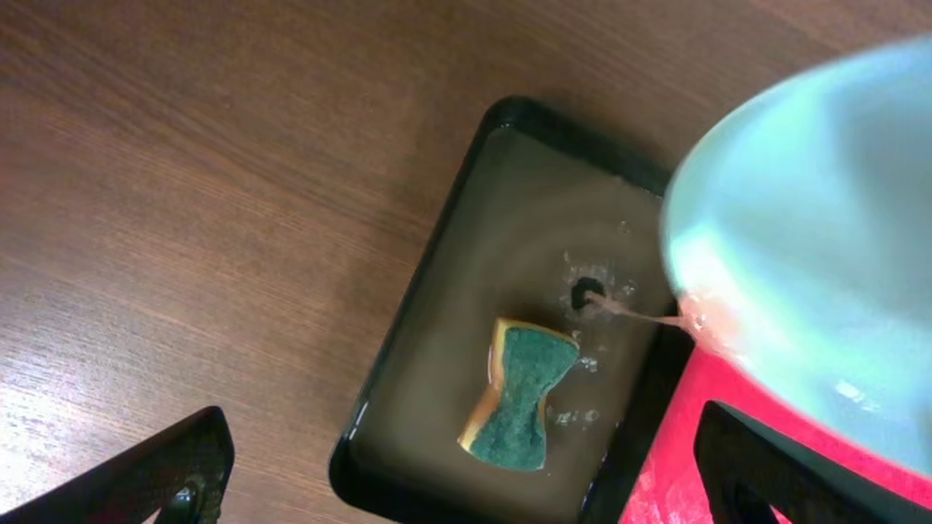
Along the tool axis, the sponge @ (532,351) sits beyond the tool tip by 178 mm.
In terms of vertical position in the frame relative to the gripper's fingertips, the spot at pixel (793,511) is further down.
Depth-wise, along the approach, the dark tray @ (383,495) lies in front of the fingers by 136 mm.
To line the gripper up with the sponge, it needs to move 42 mm right.
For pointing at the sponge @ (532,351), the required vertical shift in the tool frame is down.
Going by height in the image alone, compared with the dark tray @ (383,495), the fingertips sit higher.
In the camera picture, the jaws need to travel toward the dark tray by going down.
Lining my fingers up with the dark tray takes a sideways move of 54 mm left.
